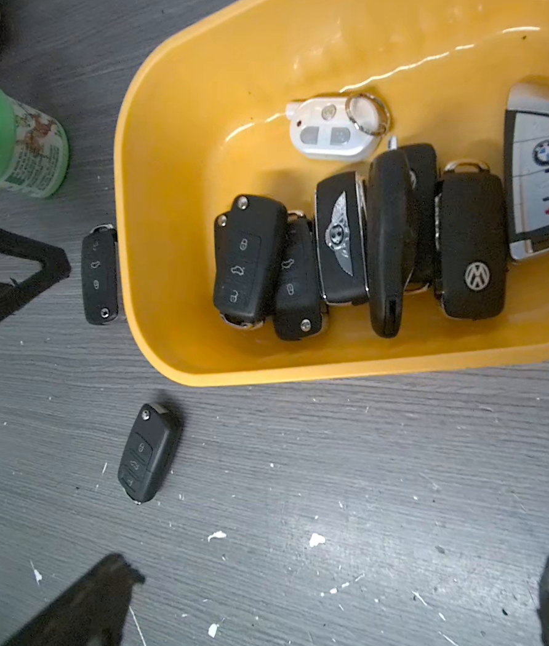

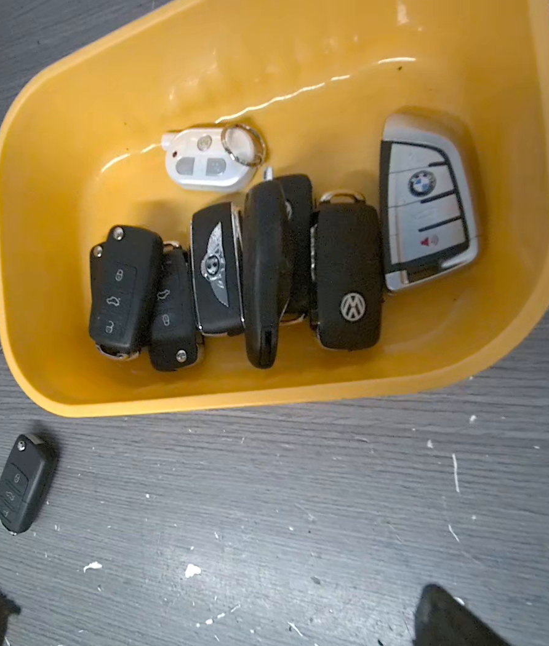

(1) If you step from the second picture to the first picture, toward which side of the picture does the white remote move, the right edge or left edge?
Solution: right edge
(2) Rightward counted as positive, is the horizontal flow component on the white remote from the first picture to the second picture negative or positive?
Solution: negative
